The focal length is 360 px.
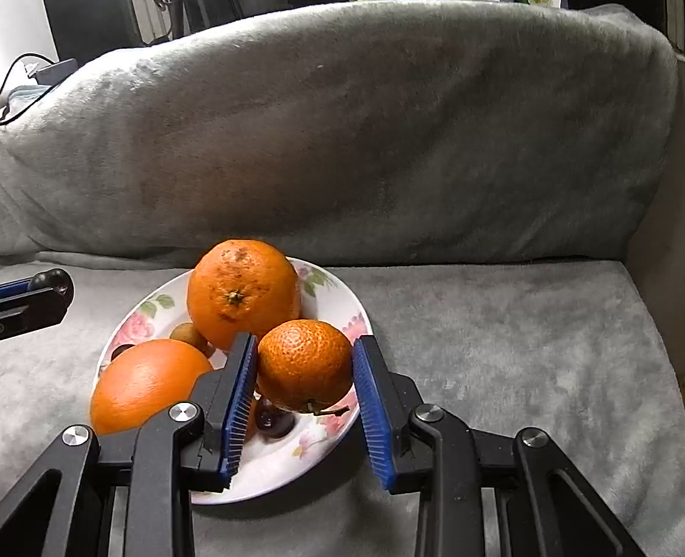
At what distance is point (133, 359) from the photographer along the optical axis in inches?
5.62

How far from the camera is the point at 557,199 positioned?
224 millimetres

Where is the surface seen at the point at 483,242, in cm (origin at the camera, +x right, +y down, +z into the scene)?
(10.7, -2.5, 25.8)

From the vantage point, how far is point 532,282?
0.246 meters

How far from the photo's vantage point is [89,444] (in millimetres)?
58

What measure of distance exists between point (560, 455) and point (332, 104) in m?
0.212

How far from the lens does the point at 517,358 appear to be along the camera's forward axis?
8.00 inches

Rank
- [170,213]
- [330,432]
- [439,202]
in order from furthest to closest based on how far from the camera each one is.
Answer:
[170,213], [439,202], [330,432]

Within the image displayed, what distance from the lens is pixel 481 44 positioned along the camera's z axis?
170 millimetres

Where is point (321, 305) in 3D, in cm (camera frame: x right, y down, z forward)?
(-1.3, 1.7, 23.2)

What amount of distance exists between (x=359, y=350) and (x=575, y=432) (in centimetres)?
14.9

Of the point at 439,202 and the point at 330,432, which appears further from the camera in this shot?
the point at 439,202

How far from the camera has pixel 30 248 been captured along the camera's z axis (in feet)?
1.139

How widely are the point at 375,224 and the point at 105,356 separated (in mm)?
215

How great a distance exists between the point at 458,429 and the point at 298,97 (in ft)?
0.664

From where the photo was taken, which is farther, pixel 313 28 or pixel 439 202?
pixel 439 202

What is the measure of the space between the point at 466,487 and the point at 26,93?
462 millimetres

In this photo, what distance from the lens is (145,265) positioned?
1.055ft

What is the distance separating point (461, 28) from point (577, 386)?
222 mm

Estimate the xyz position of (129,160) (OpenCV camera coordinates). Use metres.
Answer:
(-0.164, -0.091, 0.232)

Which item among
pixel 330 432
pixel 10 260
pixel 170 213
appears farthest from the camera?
pixel 10 260

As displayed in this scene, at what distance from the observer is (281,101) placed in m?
0.206

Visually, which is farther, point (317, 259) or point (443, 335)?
point (317, 259)
